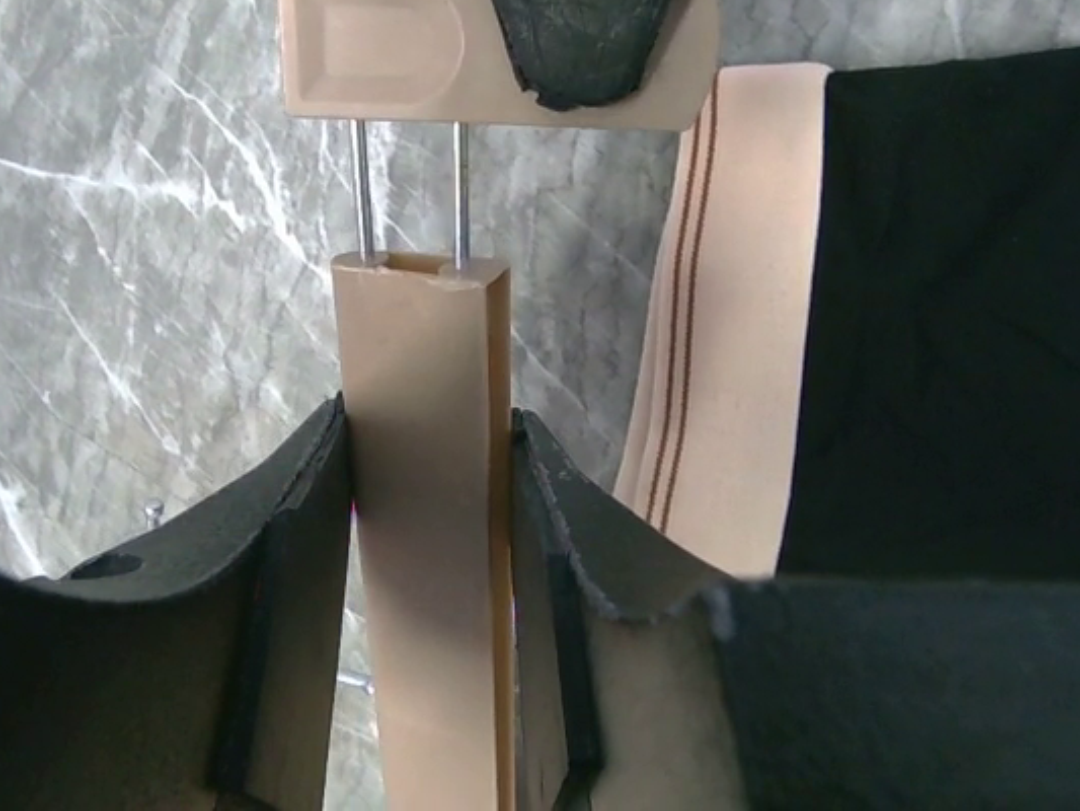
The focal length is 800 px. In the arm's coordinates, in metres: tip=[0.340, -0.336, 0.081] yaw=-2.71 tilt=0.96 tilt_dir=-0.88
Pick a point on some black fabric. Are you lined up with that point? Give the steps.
Black fabric: pixel (961, 434)
Where the gripper would land if lowered vertically: (438, 423)
Error right in the picture ≈ 0.098 m
Error up in the picture ≈ -0.003 m
Picture right, in the arm's axes = (cos(yaw), sin(yaw)) = (cos(-2.71), sin(-2.71)) = (-0.908, -0.418)
Picture up, in the arm's axes = (-sin(yaw), cos(yaw)) = (0.418, -0.908)
Move = error right × picture right + error up × picture up = 0.098 × (-0.908, -0.418) + (-0.003) × (0.418, -0.908) = (-0.090, -0.038) m
New position = tip + move = (0.340, -0.336) + (-0.090, -0.038) = (0.250, -0.374) m
Length of the move = √((-0.090)² + (-0.038)²) = 0.098 m
Lined up (within 0.02 m)? 0.098 ≥ 0.02, so no
